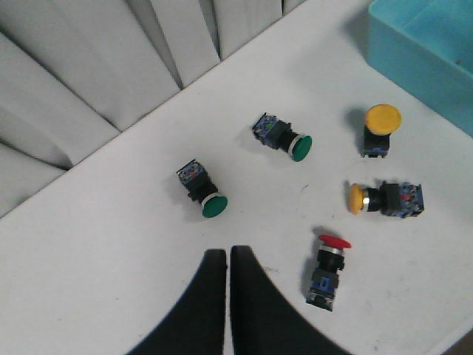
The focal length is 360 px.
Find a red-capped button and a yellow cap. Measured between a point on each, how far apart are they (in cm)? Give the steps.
Red-capped button: at (330, 240), depth ≈ 42.2 cm
Yellow cap: at (383, 117), depth ≈ 42.0 cm
Offset in the image plane ≈ 15.4 cm
Depth offset = 42.2 - 42.0 = 0.2 cm
Distance = √(offset in the image plane² + depth offset²) = √(15.4² + 0.2²) = 15.4 cm
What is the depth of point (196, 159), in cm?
54.6
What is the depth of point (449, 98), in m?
0.446
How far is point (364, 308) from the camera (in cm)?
42.1
